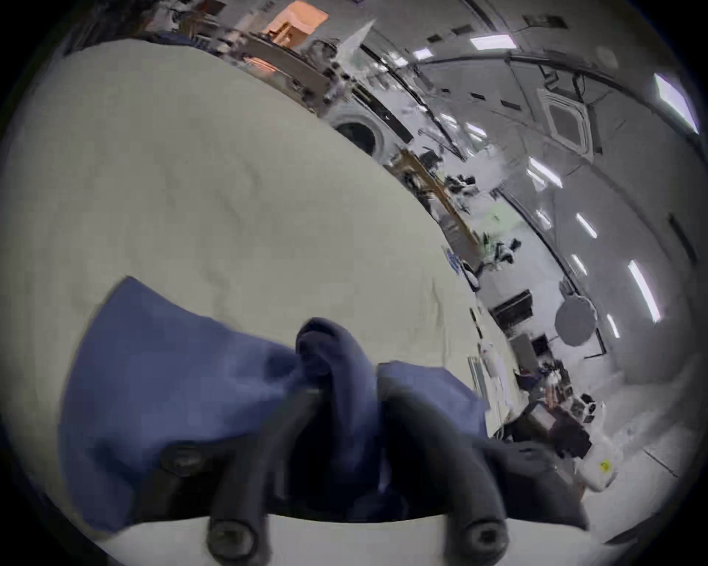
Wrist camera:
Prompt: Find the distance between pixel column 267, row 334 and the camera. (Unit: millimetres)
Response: 142 mm.

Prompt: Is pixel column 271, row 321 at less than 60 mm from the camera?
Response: No.

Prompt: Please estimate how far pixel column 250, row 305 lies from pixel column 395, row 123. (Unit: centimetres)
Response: 157.1 cm.

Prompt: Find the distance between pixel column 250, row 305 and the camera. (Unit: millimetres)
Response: 144 mm.

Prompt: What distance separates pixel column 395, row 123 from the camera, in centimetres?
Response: 117.0 cm.

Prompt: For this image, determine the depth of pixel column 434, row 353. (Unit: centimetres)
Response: 32.4 cm.

